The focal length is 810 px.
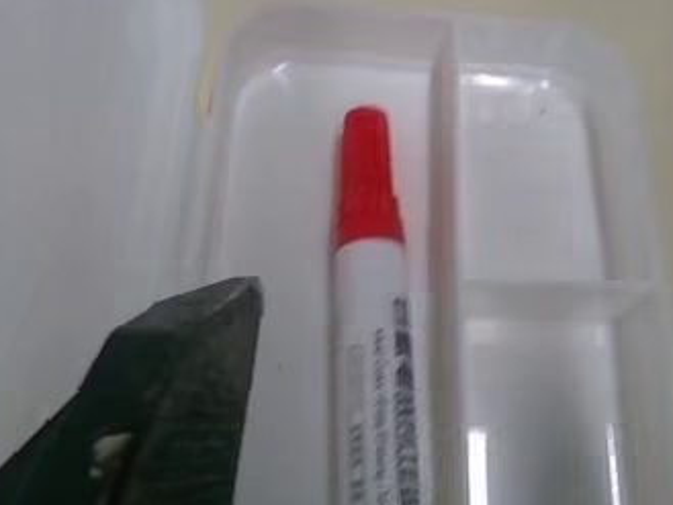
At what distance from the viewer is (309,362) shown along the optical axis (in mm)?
158

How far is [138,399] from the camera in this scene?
0.238 feet

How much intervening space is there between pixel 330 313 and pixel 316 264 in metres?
0.011

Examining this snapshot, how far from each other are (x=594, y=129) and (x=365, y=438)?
8.7cm

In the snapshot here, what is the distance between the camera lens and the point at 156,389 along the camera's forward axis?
0.074m

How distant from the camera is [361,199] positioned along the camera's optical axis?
0.538 ft

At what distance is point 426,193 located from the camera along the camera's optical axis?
0.570ft

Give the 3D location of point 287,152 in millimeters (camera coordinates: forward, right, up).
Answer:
(176, -10, 22)

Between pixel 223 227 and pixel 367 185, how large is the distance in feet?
0.100

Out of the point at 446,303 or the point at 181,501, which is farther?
the point at 446,303

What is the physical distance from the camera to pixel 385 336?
0.519 feet

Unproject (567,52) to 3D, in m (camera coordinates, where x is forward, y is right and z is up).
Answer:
(0.187, 0.055, 0.048)

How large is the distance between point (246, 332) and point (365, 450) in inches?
2.32

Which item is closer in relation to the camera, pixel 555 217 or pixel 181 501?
pixel 181 501

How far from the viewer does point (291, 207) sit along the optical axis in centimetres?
17.1

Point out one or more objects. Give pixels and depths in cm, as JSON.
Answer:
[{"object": "red marker", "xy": [371, 393], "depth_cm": 15.4}]

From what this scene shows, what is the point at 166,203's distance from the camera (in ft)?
0.557

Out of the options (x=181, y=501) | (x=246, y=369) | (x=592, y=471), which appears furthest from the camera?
(x=592, y=471)
